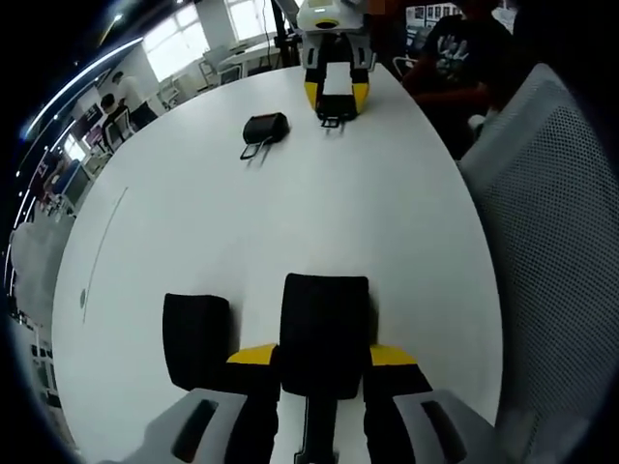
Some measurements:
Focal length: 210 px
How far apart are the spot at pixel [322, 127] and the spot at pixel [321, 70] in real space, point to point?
3.8 in.

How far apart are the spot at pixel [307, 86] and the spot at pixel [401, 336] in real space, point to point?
12.2 in.

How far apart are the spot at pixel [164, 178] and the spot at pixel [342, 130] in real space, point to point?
10.8 in.

